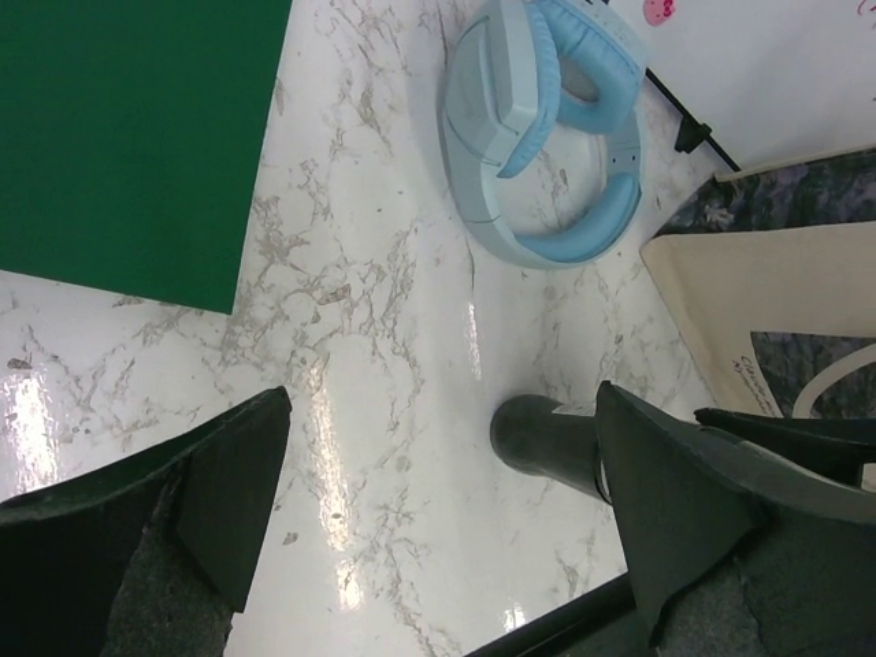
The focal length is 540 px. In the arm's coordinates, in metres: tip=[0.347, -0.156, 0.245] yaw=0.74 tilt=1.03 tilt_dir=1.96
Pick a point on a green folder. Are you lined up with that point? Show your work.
Green folder: at (134, 101)
Spot straight below the gripper: (267, 375)
Gap right in the picture ≈ -0.081 m
Gap up in the picture ≈ 0.153 m
Picture right, in the arm's axes = (cos(yaw), sin(yaw)) = (cos(0.74), sin(0.74)) = (0.738, 0.674)
Picture up, in the arm's axes = (-sin(yaw), cos(yaw)) = (-0.674, 0.738)
Move = gap right × picture right + gap up × picture up = -0.081 × (0.738, 0.674) + 0.153 × (-0.674, 0.738) = (-0.163, 0.058) m
Goal = tip + move = (0.347, -0.156) + (-0.163, 0.058) = (0.184, -0.098) m
Length of the move = √((-0.163)² + 0.058²) = 0.173 m
Lined up (within 0.02 m)? 0.173 ≥ 0.02, so no
